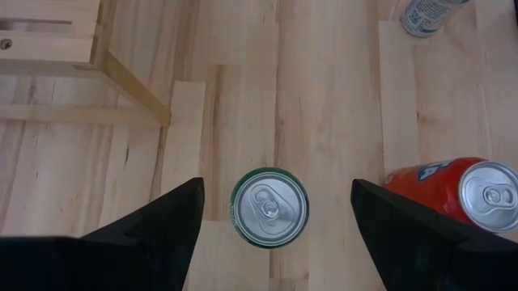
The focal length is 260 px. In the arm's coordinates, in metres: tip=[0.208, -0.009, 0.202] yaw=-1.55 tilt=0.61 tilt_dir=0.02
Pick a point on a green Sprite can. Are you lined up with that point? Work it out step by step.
Green Sprite can: at (269, 205)
Spot straight below the gripper: (275, 204)
Gap right in the image ≈ -0.005 m
Gap up in the image ≈ -0.001 m
Image right, in the arm's axes = (cos(yaw), sin(yaw)) = (cos(-1.55), sin(-1.55)) = (0.021, -1.000)
Image up, in the arm's axes = (-sin(yaw), cos(yaw)) = (1.000, 0.021)
Move = gap right · image right + gap up · image up = -0.005 · (0.021, -1.000) + (-0.001) · (1.000, 0.021) = (-0.001, 0.005) m
Target = tip + move = (0.208, -0.009) + (-0.001, 0.005) = (0.207, -0.004) m
Distance to move = √((-0.001)² + 0.005²) = 0.005 m
Lined up (within 0.02 m)? 0.005 < 0.02, so yes
